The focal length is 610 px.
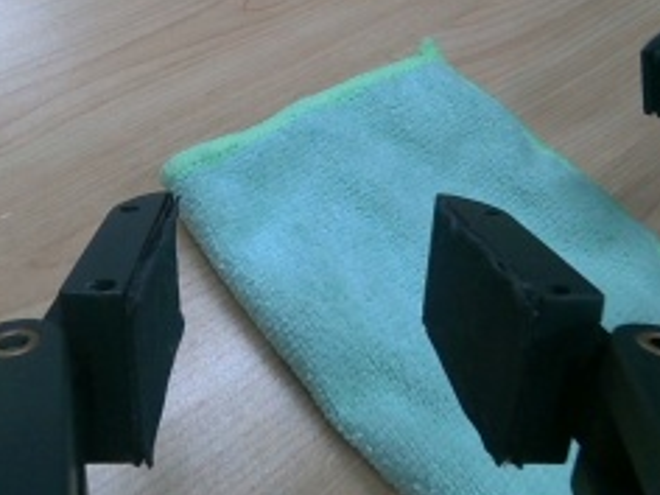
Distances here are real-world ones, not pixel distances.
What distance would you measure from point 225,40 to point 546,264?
0.169m

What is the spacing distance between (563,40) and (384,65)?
8.3 centimetres

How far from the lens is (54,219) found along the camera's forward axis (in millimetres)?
164

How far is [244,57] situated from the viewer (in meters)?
0.214

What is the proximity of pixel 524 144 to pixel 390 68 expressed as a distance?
2.01 inches

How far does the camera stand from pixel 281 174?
0.176 m

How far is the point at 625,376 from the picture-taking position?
0.068m

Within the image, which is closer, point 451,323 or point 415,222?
point 451,323

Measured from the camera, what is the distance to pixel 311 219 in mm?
175

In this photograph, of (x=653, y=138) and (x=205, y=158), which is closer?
(x=205, y=158)

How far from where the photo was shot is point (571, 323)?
0.074 m

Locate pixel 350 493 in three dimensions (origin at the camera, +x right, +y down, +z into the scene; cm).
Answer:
(0.5, 5.9, 14.5)

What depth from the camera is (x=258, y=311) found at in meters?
0.155

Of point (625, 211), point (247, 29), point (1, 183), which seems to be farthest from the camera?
point (247, 29)

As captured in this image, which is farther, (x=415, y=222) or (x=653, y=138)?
(x=653, y=138)

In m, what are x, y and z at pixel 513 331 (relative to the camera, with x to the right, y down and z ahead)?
(0.022, 0.010, 0.076)

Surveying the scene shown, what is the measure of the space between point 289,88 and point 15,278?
11.0 cm

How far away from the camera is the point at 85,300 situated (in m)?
0.071

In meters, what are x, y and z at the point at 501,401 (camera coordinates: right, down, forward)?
(0.021, 0.019, 0.079)

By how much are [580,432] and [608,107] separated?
19.4 centimetres

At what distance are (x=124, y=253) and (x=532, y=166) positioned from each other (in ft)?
0.502

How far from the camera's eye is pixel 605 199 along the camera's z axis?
0.198m

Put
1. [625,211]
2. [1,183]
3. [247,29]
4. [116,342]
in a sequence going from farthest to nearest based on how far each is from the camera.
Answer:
[247,29], [625,211], [1,183], [116,342]
